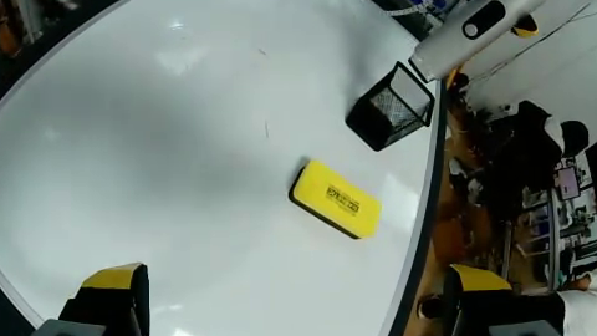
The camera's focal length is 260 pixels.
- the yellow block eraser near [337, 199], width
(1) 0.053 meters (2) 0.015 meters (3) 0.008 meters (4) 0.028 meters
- 1
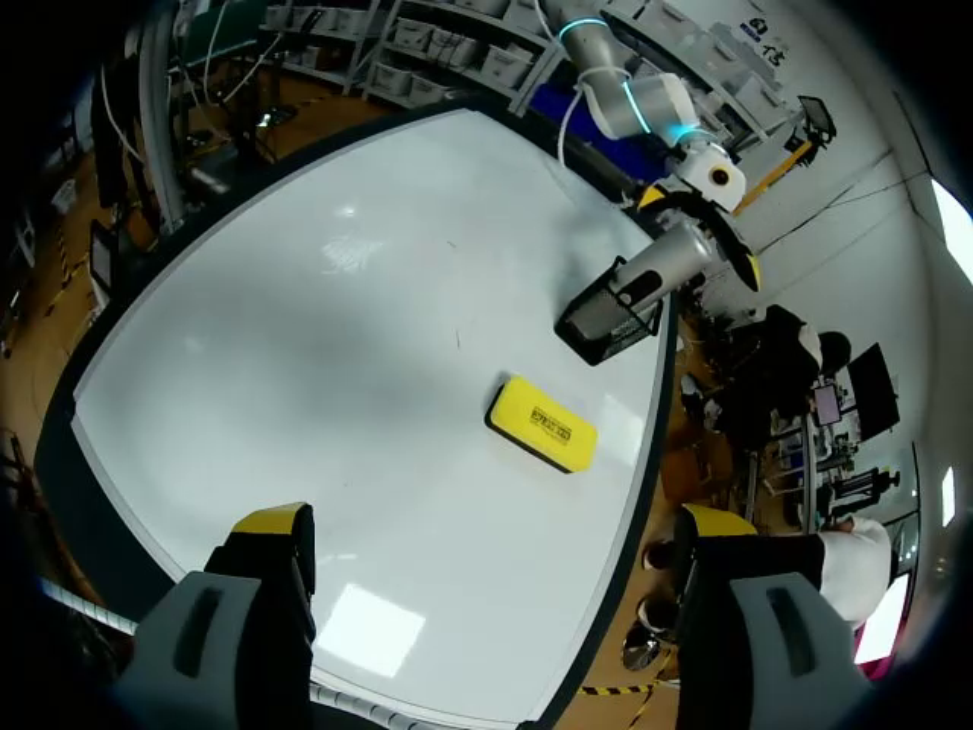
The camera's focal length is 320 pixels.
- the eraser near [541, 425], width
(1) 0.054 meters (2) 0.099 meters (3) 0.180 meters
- 1
